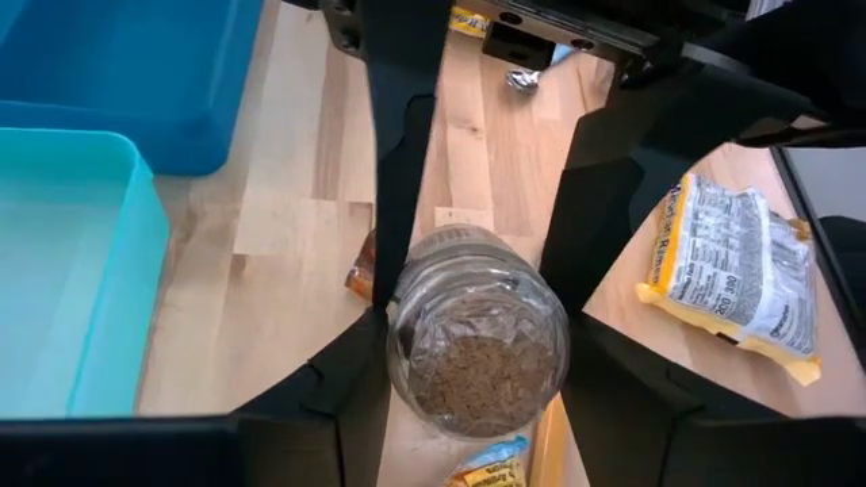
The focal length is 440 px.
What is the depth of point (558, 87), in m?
0.394
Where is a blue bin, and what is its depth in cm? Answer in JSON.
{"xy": [83, 215], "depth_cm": 27.0}
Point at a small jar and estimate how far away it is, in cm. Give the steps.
Position in the image: (476, 313)
Edge pixels: (405, 401), (535, 271)
Size in pixels = sqrt((535 - 405)**2 + (401 - 271)**2) = 184 px
Physical size ~ 3.8 cm
Depth = focal length * physical size / size in pixels = 440 * 3.8 / 184 = 9.1 cm
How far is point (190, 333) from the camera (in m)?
0.254
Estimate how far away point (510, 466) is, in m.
0.214
